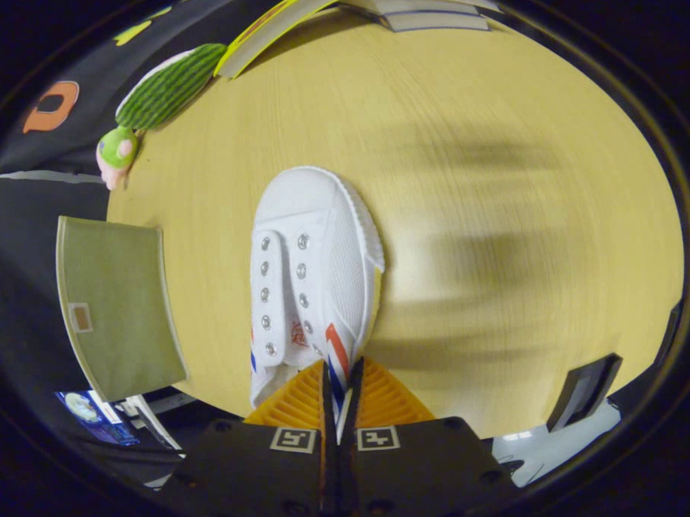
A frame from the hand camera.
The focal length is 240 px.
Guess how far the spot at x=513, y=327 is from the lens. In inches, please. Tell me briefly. The z-distance from the camera to the spot at x=513, y=327 is 5.0 inches.
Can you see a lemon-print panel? no
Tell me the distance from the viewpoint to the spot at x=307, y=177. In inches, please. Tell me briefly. The spot at x=307, y=177 appears at a camera distance of 6.0 inches.
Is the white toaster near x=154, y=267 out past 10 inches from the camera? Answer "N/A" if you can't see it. N/A
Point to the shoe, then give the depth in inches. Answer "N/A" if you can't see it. x=309, y=279, 5.3 inches
